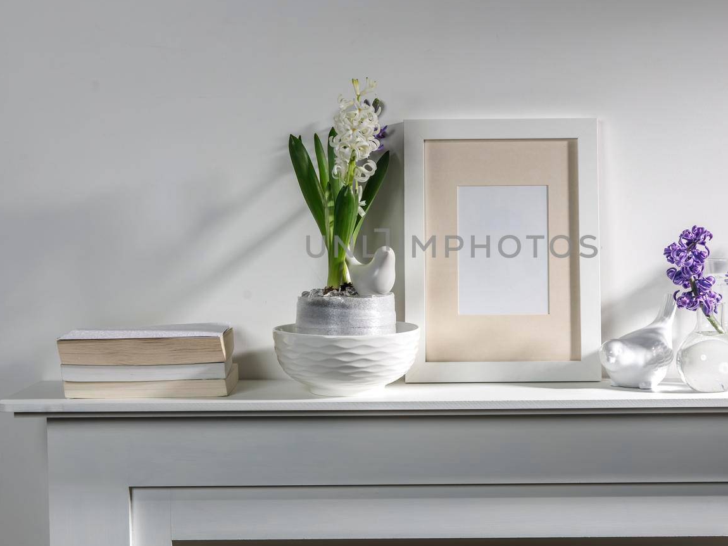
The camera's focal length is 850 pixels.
<question>What distance separates the silver ceramic pot from the camera?</question>
<answer>42.5 in</answer>
<question>distance from camera to the white bird figurine seen at <642, 351>?</question>
<answer>44.2 in</answer>
<question>distance the silver ceramic pot seen at <346, 315> and the white bird figurine seen at <642, 351></question>
<answer>15.3 in</answer>
<question>distance camera the textured white bowl seen at <345, 358></question>
<answer>41.7 in</answer>
<question>Where along the depth axis is the book with white cover seen at <149, 346>, counting from the camera?</question>
<answer>42.8 in</answer>
<question>How far does the spot at pixel <573, 48> lie from the point of view of this shot?</question>
<answer>48.1 in</answer>
